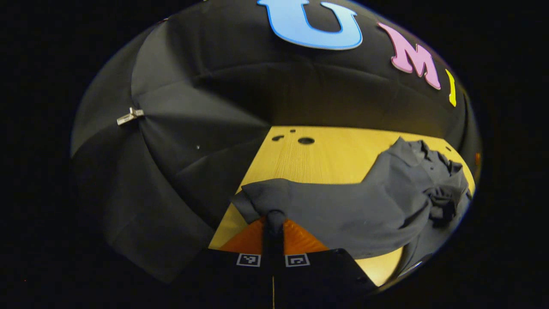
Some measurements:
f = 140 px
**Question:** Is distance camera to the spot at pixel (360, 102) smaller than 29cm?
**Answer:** No

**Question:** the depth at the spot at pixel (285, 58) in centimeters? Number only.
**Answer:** 29.8

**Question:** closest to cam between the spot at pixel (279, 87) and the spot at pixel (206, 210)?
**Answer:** spot at pixel (279, 87)

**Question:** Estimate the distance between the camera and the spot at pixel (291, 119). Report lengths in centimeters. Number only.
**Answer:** 49.6

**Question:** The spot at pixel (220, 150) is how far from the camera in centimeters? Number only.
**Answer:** 49.3

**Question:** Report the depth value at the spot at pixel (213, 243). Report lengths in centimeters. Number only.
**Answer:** 14.2

